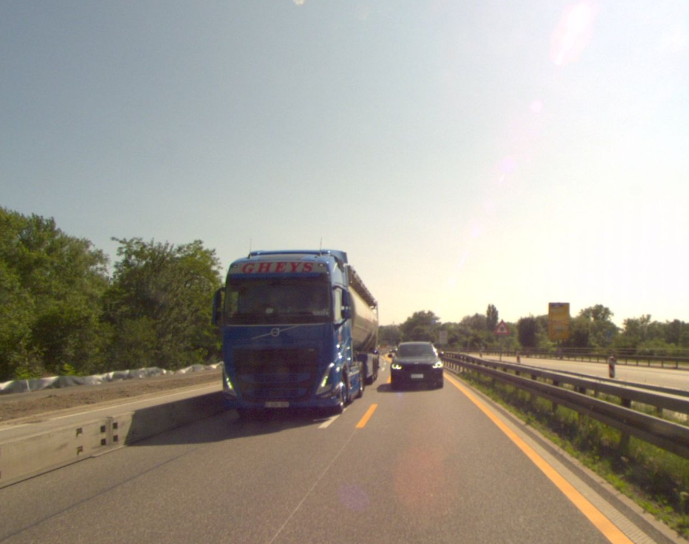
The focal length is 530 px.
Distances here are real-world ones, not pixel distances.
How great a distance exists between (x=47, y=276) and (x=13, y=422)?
2979 inches

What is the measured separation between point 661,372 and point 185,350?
3507 cm

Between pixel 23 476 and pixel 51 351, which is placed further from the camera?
pixel 51 351

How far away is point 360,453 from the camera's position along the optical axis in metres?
7.98

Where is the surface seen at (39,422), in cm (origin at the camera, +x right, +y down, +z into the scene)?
(-728, 378, 1372)

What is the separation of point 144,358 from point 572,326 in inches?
2365

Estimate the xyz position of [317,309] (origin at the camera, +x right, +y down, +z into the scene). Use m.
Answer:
(-0.53, 0.90, 12.15)

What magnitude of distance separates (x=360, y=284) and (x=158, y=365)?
23671 mm

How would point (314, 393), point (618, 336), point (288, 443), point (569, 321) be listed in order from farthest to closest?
1. point (569, 321)
2. point (618, 336)
3. point (314, 393)
4. point (288, 443)

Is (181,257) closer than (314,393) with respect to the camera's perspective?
No

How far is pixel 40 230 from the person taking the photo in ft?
273

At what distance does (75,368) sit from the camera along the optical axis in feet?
89.3

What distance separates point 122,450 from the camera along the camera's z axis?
29.2 ft

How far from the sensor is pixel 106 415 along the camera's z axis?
48.7 ft

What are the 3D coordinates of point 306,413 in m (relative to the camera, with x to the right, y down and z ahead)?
(-0.90, 3.62, 13.35)

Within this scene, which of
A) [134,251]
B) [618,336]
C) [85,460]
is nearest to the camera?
[85,460]

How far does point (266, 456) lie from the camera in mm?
8107

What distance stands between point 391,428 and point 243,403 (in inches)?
125

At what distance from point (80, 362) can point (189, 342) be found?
9516 mm

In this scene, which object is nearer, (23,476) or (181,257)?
(23,476)

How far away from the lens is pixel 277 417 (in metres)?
12.8

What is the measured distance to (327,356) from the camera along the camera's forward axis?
1096 centimetres

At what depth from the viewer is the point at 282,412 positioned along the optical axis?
35.7 ft
